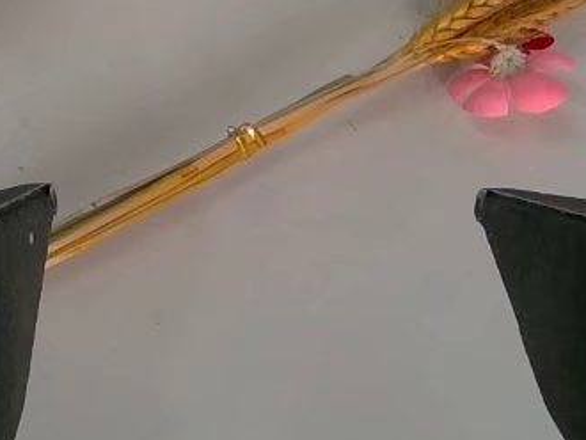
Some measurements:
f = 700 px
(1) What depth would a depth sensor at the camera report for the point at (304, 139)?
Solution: 10.6 inches.
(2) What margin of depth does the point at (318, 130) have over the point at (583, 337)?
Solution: 7.4 inches.
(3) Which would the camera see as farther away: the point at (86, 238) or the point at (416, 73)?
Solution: The point at (416, 73).
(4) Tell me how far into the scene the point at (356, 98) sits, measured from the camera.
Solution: 11.1 inches.
